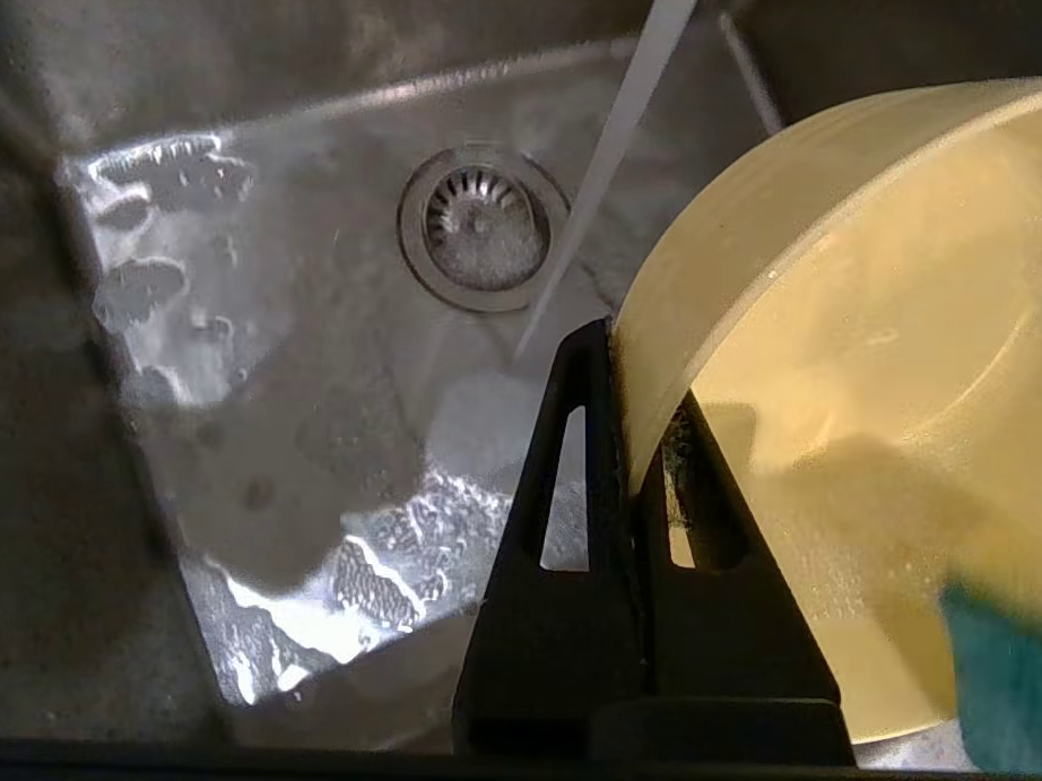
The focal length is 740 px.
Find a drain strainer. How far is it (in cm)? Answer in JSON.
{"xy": [480, 208], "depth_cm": 48.0}
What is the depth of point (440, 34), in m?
0.444
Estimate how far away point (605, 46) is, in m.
0.515
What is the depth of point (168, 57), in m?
0.379
